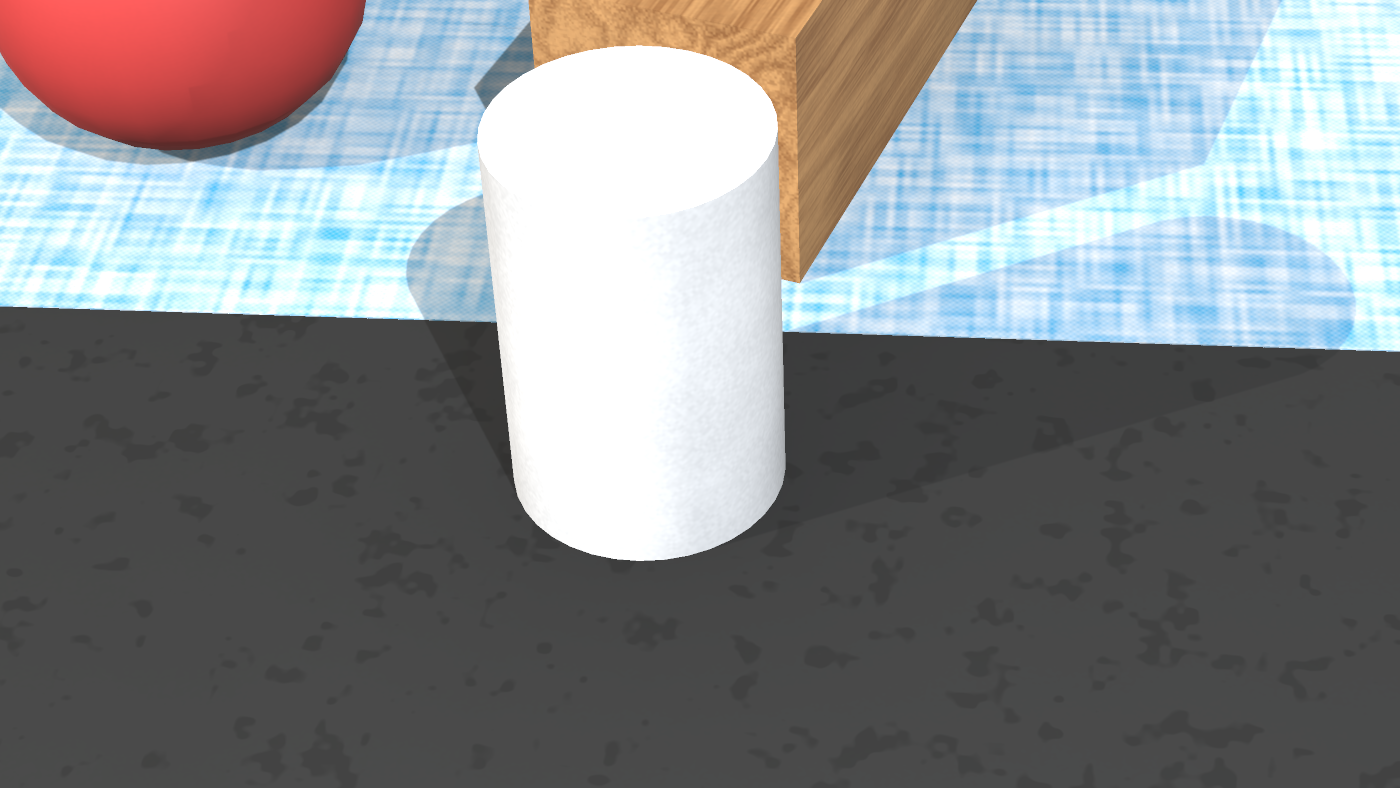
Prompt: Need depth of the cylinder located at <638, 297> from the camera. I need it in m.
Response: Approx. 0.344 meters.

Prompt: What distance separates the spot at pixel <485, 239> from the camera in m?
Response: Approx. 0.430 meters.

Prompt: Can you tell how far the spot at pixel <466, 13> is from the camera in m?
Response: Approx. 0.480 meters.

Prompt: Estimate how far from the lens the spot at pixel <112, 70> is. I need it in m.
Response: Approx. 0.419 meters.

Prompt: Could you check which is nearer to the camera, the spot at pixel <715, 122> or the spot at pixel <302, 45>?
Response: The spot at pixel <715, 122>.

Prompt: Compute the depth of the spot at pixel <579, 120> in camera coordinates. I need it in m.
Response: Approx. 0.352 meters.

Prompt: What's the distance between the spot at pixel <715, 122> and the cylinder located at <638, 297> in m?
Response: Approx. 0.026 meters.

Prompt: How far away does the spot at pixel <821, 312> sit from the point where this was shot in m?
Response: Approx. 0.413 meters.

